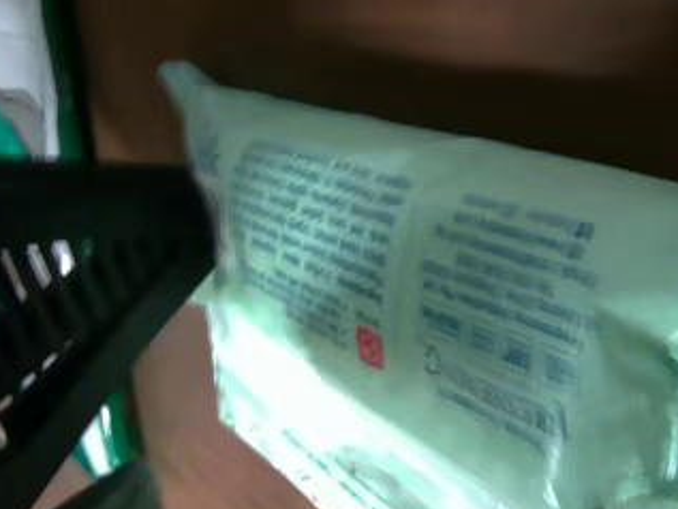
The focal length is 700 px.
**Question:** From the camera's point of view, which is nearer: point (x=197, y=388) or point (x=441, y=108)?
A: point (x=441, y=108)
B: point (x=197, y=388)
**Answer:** A: point (x=441, y=108)

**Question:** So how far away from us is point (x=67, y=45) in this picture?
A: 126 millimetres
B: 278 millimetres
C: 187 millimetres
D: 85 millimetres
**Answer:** C: 187 millimetres

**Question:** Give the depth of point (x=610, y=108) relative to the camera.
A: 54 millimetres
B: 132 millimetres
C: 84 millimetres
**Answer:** C: 84 millimetres

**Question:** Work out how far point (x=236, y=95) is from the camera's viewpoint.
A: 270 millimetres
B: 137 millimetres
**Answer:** B: 137 millimetres

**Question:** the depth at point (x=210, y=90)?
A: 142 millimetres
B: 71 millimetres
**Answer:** A: 142 millimetres

